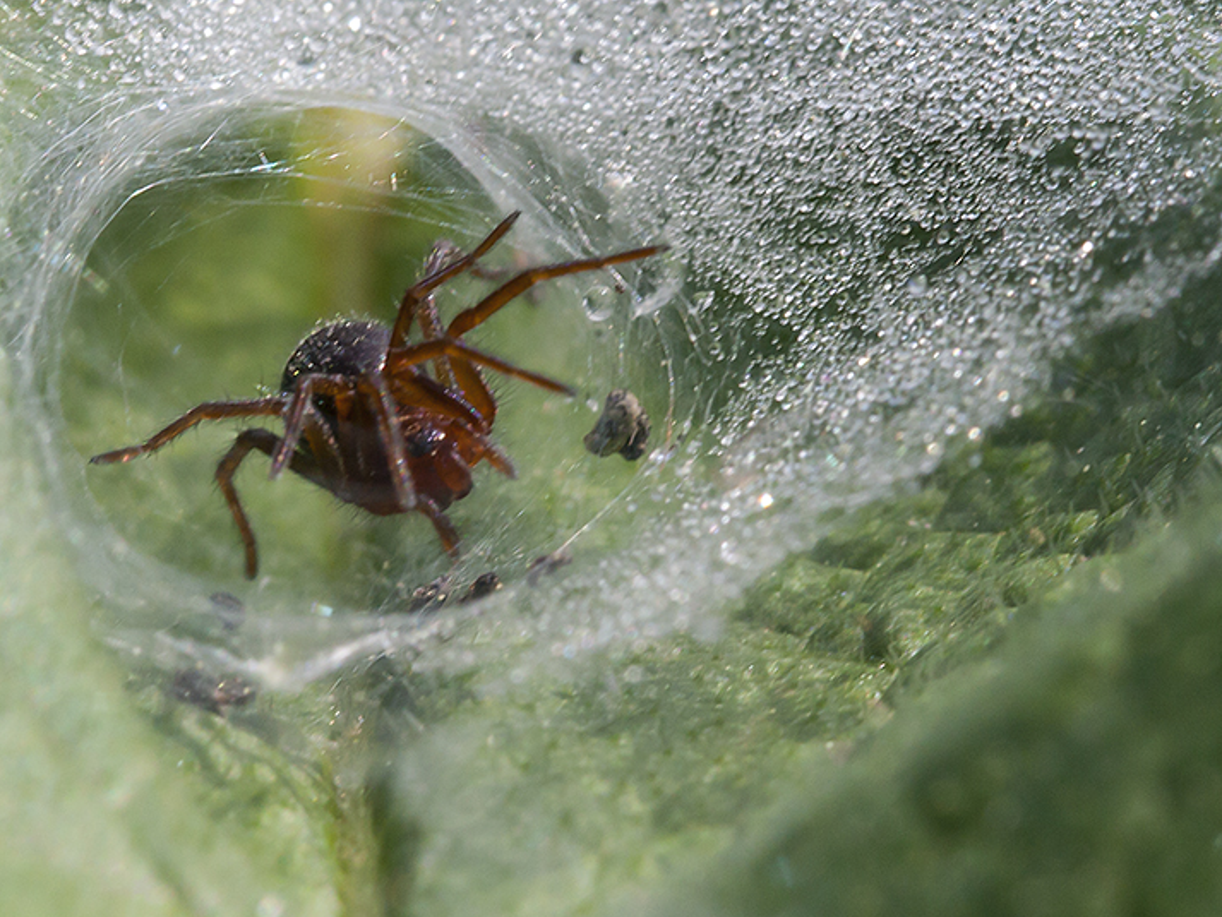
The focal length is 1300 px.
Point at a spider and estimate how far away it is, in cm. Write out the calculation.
Pixel: (384, 401)
Endpoints: (96, 463), (662, 247)
Size in the image = √((662 − 96)² + (463 − 247)²) = 606 px
Physical size ≈ 1.8 cm
Distance = focal length × physical size / size in the image = 1300 × 1.8 / 606 = 3.9 cm
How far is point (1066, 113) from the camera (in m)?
0.033
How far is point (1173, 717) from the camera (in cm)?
1.9
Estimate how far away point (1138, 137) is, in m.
0.032
